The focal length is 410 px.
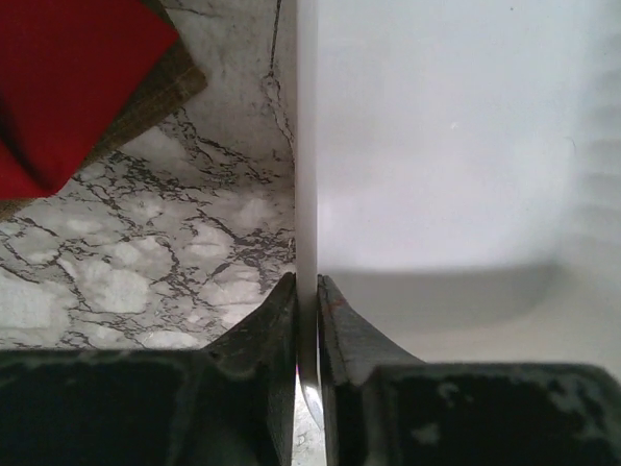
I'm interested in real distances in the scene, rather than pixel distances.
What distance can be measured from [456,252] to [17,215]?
197 mm

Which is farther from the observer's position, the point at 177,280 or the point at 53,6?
the point at 177,280

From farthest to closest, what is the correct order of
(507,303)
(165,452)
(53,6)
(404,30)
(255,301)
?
1. (507,303)
2. (255,301)
3. (404,30)
4. (53,6)
5. (165,452)

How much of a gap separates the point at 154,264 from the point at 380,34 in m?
0.138

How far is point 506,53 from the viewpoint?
17.9cm

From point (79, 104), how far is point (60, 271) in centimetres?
7.4

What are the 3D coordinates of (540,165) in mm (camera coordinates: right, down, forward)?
(112, -33, 196)

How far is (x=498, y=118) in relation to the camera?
7.35 inches

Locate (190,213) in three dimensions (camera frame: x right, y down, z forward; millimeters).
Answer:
(-53, -9, 178)

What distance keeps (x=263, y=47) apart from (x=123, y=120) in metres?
0.063

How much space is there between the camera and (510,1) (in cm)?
17.3

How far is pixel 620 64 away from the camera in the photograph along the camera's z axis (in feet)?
0.595

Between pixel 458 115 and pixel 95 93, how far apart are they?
149 mm

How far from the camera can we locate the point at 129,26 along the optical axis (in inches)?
5.47

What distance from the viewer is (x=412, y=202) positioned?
0.191m

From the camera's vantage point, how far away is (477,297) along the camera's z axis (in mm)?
210

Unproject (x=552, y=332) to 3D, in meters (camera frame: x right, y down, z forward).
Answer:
(0.130, 0.053, 0.216)

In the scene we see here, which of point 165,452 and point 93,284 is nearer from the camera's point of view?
point 165,452

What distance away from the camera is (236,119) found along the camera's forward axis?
17.1cm

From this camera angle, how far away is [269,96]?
0.171 meters

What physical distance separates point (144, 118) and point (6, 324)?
0.110 meters

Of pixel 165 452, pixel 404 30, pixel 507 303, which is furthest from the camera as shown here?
pixel 507 303
